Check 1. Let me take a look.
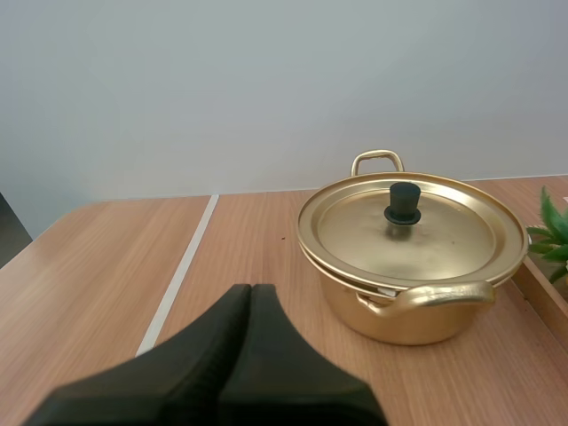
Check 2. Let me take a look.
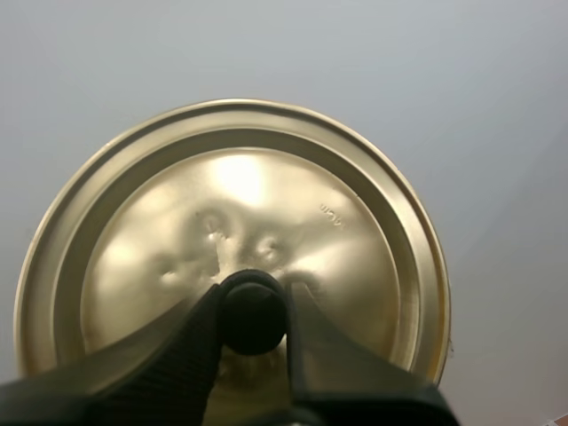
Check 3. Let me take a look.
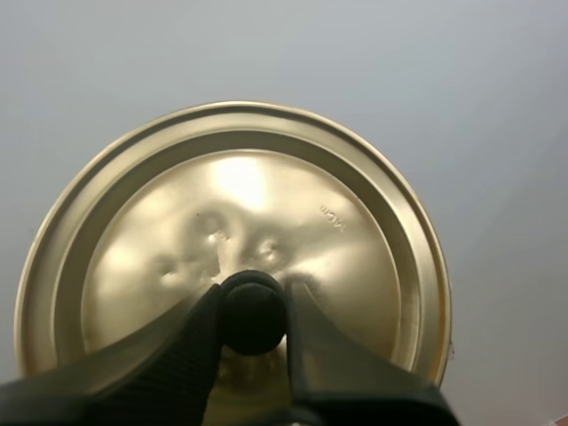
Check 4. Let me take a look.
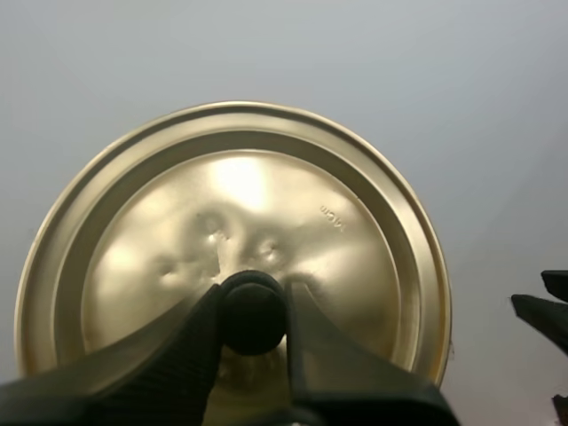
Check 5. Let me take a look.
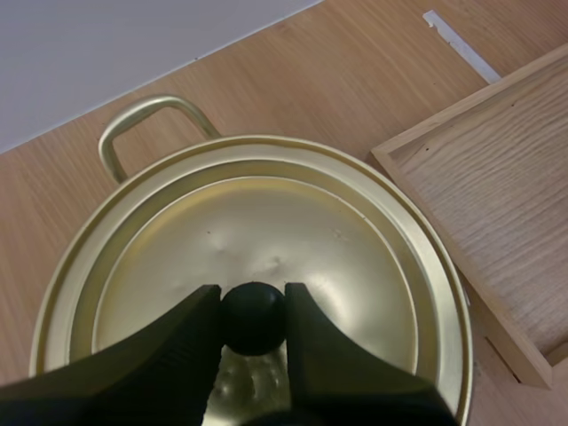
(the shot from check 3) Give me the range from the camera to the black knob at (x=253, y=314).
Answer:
about 11.5 cm
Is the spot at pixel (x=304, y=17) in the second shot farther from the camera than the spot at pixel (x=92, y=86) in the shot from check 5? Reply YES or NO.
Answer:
YES
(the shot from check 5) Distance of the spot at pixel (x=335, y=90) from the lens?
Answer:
about 26.5 cm
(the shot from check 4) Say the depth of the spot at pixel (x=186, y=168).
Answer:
about 15.9 cm
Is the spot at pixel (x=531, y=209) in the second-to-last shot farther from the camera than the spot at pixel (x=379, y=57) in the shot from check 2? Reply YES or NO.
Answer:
YES
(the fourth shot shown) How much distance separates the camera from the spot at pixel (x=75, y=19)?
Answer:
about 36.4 cm
